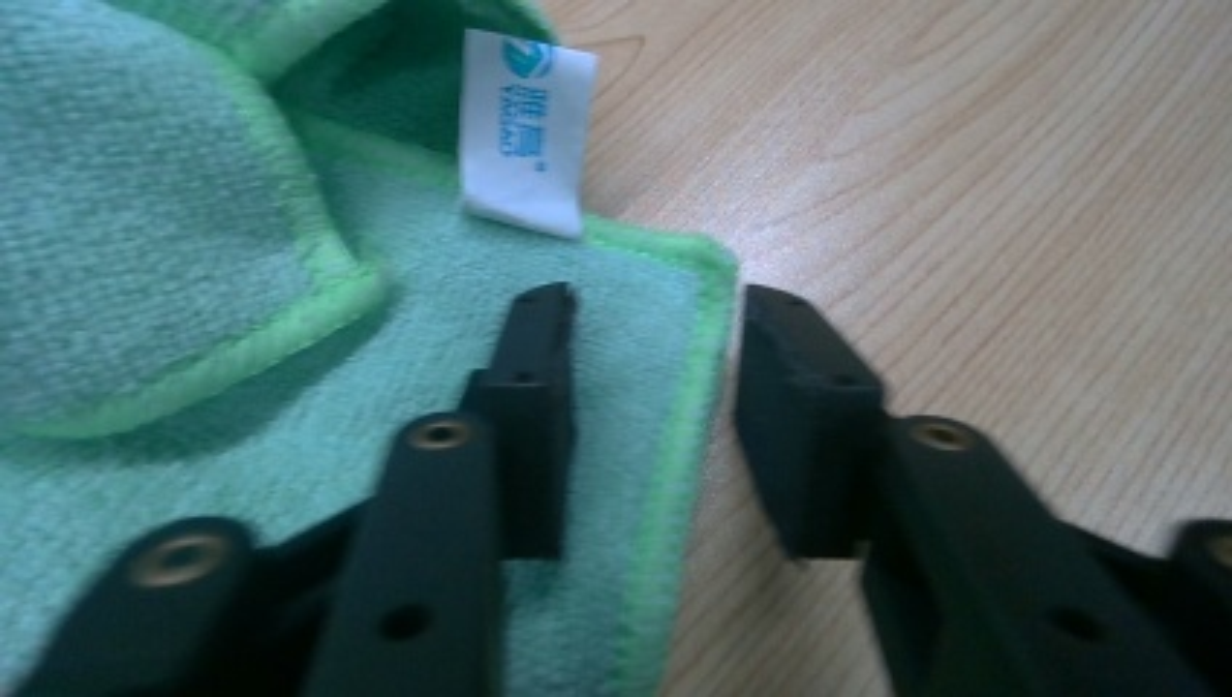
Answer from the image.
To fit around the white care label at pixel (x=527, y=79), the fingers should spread 2.2 centimeters.
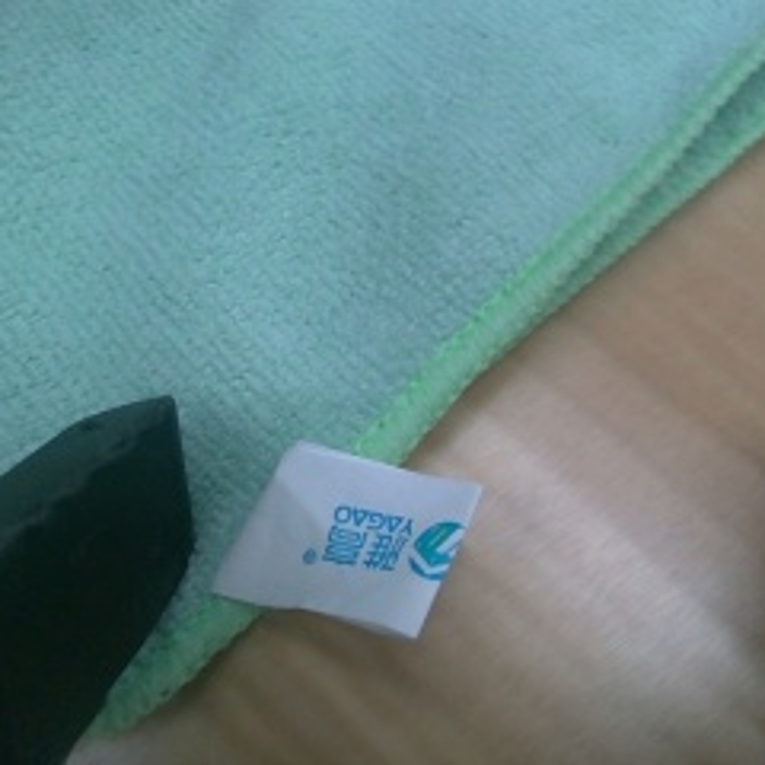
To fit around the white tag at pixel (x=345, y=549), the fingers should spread 2.8 centimeters.
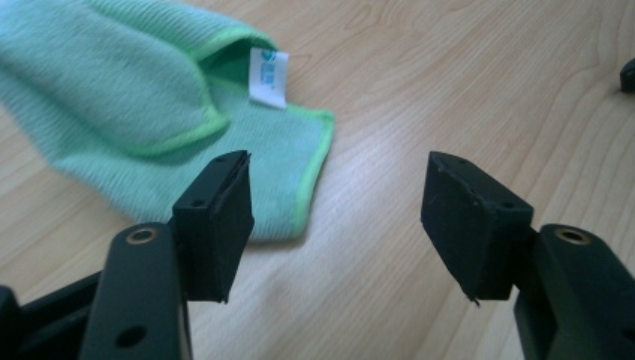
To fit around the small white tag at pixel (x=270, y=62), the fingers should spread 2.2 centimeters.
